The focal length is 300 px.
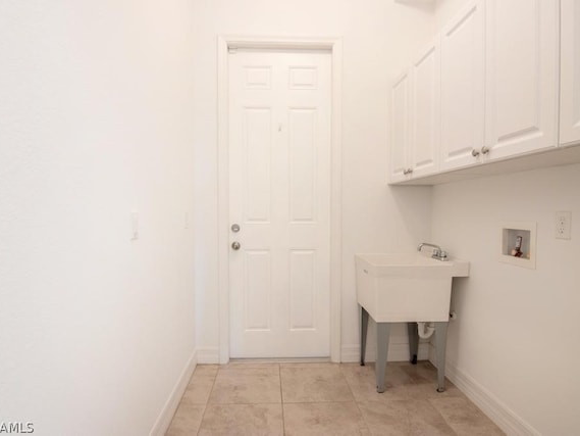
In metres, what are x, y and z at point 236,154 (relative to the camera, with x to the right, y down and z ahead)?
(-0.42, -0.50, 2.33)

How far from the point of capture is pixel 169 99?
173 centimetres

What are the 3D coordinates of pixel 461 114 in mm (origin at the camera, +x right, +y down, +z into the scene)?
(872, -525, 1526)

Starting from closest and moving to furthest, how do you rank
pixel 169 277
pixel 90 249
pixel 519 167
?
pixel 90 249 → pixel 519 167 → pixel 169 277

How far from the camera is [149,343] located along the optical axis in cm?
140

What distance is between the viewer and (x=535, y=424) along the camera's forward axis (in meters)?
1.43

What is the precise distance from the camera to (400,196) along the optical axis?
237 centimetres

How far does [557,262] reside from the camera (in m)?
1.34

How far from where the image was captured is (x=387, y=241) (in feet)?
7.77

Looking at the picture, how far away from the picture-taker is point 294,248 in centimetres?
236

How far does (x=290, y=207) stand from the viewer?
2.36 m

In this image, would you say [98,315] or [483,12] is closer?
[98,315]

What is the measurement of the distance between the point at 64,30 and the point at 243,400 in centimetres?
197

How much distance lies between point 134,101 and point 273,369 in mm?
1968

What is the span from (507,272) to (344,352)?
4.23 feet

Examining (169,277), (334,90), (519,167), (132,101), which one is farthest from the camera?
(334,90)

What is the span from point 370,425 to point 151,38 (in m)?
2.32

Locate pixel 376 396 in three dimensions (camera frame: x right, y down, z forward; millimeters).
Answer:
(549, 1131, 1893)

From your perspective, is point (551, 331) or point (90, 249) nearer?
point (90, 249)

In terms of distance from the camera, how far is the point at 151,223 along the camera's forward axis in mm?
1455

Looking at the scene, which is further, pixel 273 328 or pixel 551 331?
pixel 273 328

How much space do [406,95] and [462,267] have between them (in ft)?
3.97

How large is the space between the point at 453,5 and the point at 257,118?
1585 mm
